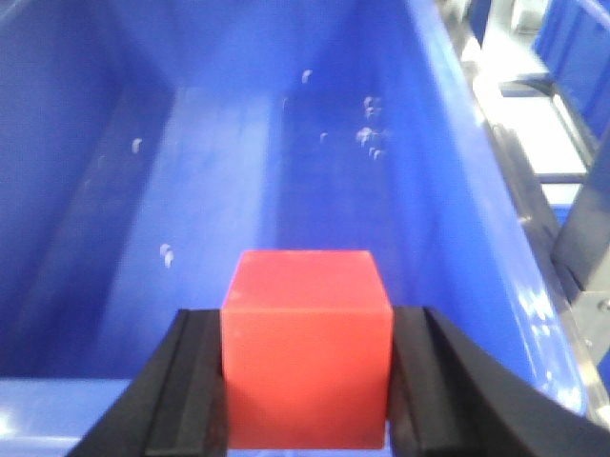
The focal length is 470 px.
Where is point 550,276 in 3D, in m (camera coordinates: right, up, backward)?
(0.196, -0.052, -0.384)

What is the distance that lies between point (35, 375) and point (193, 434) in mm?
340

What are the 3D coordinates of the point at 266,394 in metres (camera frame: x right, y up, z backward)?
(-0.008, -0.037, -0.097)

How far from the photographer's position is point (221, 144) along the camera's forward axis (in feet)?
1.69

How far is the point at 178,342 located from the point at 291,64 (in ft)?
1.63

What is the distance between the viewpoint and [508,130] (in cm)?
50.6

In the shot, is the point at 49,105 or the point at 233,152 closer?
the point at 49,105

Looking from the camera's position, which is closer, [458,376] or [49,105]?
[458,376]

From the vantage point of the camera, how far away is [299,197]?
46.3 centimetres

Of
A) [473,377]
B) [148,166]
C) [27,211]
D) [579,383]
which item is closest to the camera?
[473,377]

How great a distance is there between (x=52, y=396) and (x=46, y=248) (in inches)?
10.90

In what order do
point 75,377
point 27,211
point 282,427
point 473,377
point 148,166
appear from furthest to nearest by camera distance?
point 148,166 > point 27,211 > point 75,377 > point 282,427 > point 473,377

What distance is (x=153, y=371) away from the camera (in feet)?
0.29

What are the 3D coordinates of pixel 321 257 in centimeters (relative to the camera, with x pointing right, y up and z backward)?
(0.4, -1.2, -12.3)

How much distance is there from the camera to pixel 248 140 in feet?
1.70

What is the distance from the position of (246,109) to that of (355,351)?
48.8cm

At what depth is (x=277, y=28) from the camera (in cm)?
52.5

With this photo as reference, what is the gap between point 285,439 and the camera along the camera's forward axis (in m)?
0.10

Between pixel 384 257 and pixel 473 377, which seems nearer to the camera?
pixel 473 377

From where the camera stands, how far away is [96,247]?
423 millimetres

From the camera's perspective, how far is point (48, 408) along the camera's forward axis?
0.17 meters

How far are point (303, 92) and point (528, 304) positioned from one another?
42.8cm

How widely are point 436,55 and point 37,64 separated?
1.078 feet
